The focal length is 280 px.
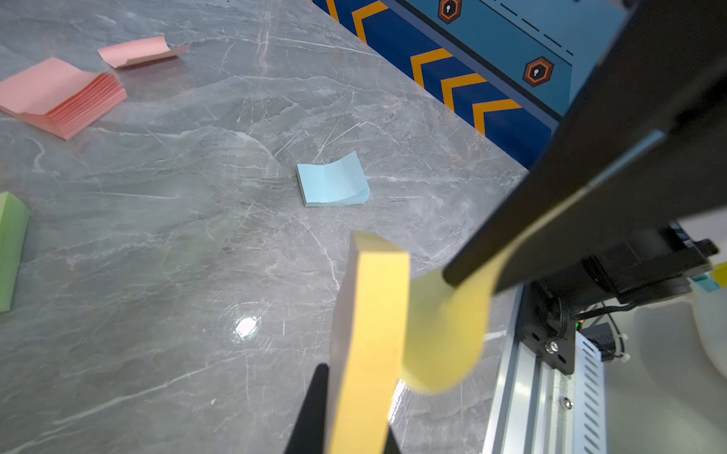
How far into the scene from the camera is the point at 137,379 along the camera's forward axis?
184 millimetres

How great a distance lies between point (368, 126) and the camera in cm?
43.0

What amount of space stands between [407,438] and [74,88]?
1.427 feet

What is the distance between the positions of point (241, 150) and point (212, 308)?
6.72 inches

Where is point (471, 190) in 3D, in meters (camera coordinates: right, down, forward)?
(0.165, -0.053, 0.449)

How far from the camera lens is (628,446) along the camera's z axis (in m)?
0.328

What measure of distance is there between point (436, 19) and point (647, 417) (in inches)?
25.58

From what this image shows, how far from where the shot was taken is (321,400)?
2.97 inches

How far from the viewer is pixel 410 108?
0.504 metres

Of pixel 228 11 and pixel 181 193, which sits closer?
pixel 181 193

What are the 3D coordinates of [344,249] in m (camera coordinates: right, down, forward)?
(-0.022, 0.022, 0.303)

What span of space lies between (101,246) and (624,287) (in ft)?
1.556

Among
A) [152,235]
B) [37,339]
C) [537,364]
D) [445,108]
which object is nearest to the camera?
[37,339]

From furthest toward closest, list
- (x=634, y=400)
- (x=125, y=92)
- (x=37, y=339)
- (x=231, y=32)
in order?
(x=231, y=32) → (x=634, y=400) → (x=125, y=92) → (x=37, y=339)

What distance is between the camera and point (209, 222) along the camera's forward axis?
0.843 feet

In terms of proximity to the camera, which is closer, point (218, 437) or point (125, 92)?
point (218, 437)

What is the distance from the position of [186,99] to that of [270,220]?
0.179 metres

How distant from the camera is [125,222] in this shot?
8.91 inches

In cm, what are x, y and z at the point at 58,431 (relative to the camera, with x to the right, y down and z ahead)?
(-18.2, 11.4, 15.8)

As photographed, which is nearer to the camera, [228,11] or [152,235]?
[152,235]

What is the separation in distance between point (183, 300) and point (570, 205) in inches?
9.88

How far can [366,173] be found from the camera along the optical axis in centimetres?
37.7

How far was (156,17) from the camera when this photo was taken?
0.365m
